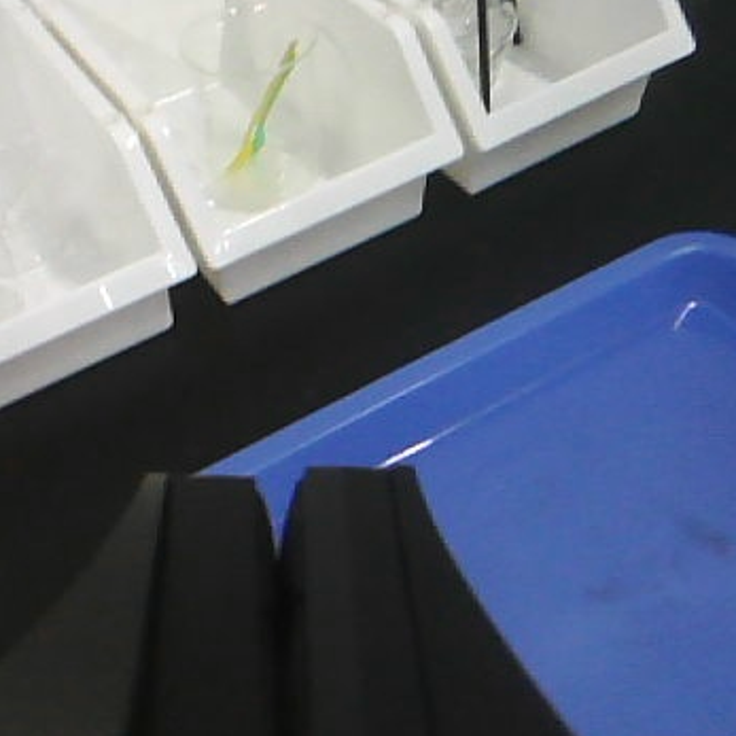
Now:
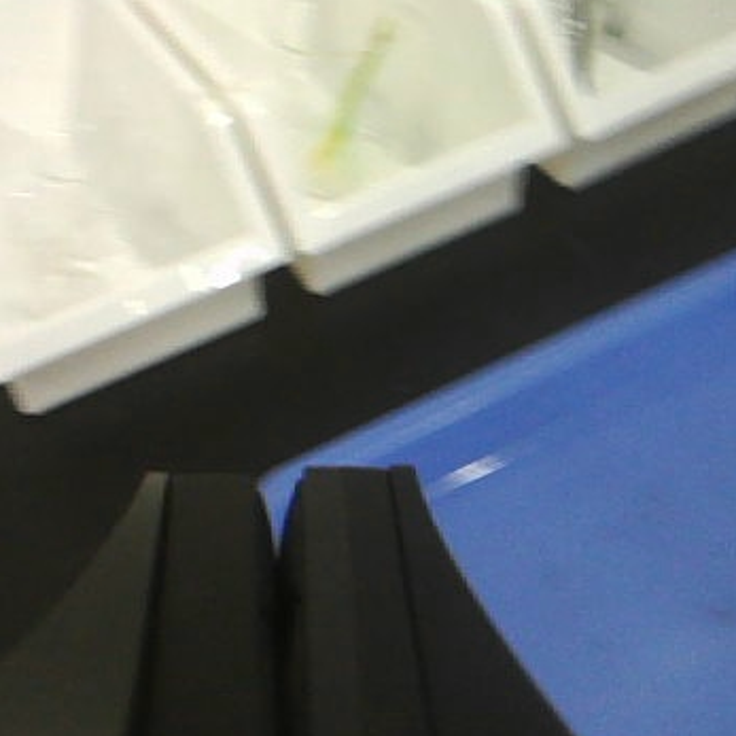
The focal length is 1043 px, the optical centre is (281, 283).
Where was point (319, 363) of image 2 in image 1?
[232, 371]
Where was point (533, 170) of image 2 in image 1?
[434, 177]
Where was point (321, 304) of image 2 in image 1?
[233, 312]
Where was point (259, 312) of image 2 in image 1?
[172, 323]
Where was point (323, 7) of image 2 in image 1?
[236, 24]
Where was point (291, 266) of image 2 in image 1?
[203, 277]
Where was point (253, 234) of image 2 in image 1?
[165, 248]
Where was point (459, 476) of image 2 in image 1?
hidden
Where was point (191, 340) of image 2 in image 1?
[109, 352]
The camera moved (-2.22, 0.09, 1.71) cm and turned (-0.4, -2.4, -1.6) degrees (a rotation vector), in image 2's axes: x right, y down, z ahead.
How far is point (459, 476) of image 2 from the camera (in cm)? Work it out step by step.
Match in image 1: hidden, so can't triangulate
Depth by eye ≈ 45.7 cm
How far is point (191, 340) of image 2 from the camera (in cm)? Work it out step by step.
Match in image 1: (109, 352)
Lens distortion: small
Without the rotation = (109, 352) rotated by (0.4, 2.4, 1.6) degrees = (152, 340)
Disparity in x = 152 - 191 = -39 px
Pixels from centre = 152 - 281 = -129 px
Depth = (focal length × move right - pixels from centre × move ahead) / disparity = (1043 × (-2.22) - (-129) × 1.71) / (-39) = (-2315.46 - (-220.59)) / (-39) = -2094.87 / (-39) = 53.7 cm
